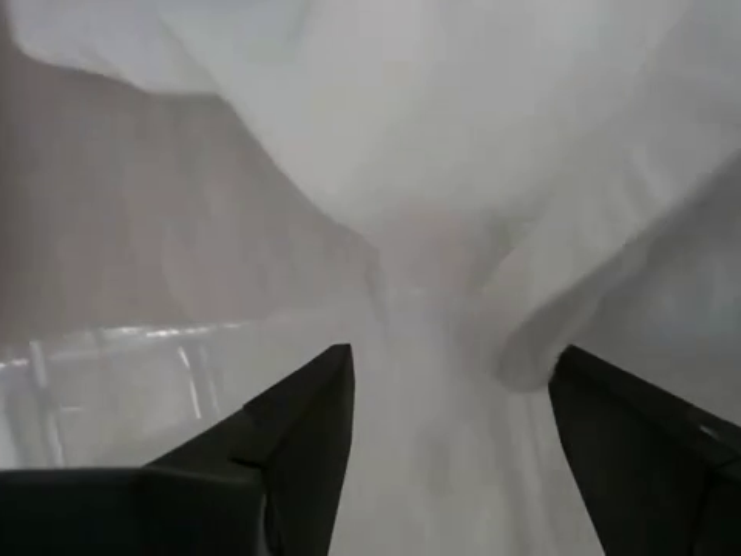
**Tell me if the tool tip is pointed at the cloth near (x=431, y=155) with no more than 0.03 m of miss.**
nope

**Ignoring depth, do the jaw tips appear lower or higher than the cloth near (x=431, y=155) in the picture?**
The jaw tips are lower in the picture.

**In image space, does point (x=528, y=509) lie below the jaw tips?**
Yep.

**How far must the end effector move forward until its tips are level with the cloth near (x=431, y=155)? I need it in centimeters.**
The fingertips would draw level with the cloth near (x=431, y=155) after a forward move of 5.2 cm.

